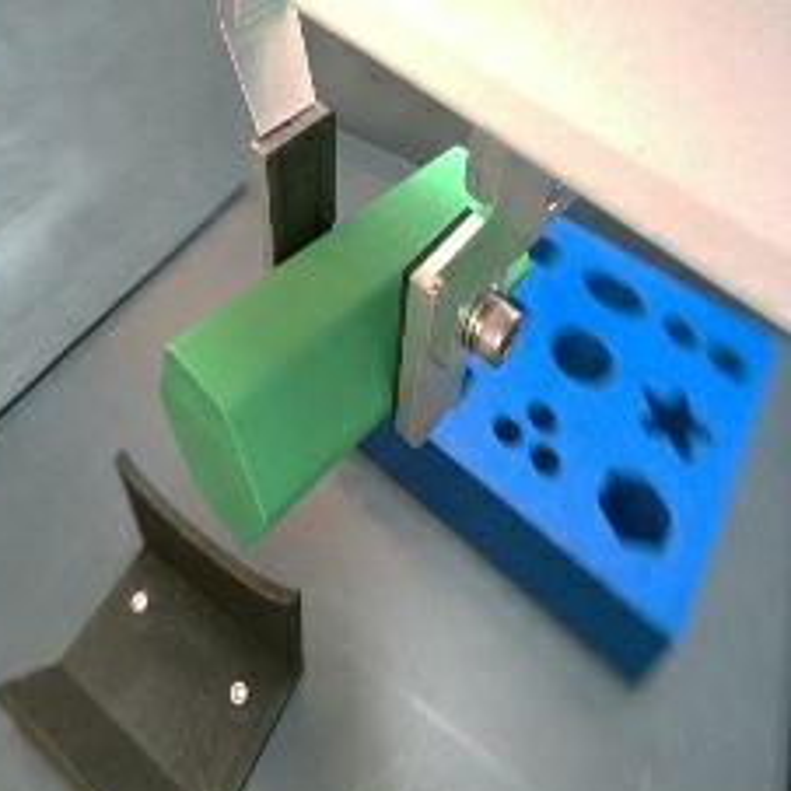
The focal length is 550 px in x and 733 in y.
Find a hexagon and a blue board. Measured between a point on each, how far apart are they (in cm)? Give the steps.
Hexagon: at (635, 509), depth ≈ 34.5 cm
Blue board: at (596, 467), depth ≈ 33.5 cm
Offset in the image plane ≈ 3.6 cm
Depth offset = 34.5 - 33.5 = 1.0 cm
Straight-line distance = sqrt(offset in the image plane^2 + depth offset^2) = sqrt(3.6^2 + 1.0^2) = 3.7 cm
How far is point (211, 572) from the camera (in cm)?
30.1
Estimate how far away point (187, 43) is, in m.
0.527
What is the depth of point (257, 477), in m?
0.113
